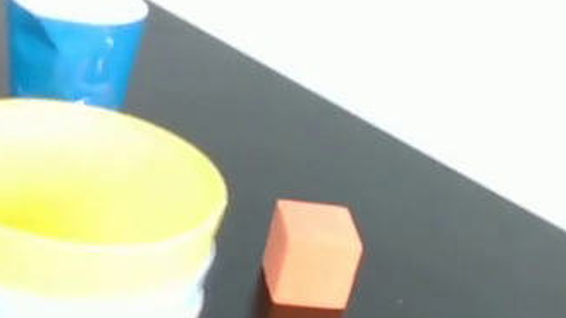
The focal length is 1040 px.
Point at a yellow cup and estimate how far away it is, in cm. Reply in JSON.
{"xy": [49, 196], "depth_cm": 28.6}
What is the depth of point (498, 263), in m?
0.537
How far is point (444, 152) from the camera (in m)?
0.646
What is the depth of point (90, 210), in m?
0.290
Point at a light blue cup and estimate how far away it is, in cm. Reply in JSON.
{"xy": [74, 21], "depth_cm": 41.2}
